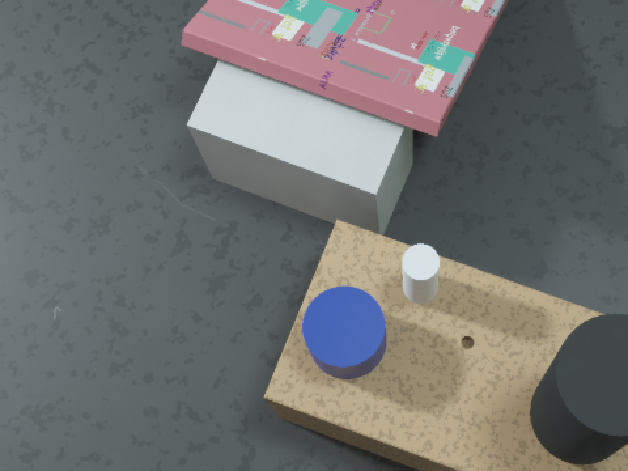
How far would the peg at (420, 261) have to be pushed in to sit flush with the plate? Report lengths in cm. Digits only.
2.9
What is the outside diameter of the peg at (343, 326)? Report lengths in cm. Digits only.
2.4
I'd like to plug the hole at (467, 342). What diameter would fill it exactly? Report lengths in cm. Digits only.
0.4
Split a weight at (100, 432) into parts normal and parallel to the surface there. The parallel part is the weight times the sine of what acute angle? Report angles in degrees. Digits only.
0
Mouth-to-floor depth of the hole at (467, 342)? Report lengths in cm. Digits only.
0.5
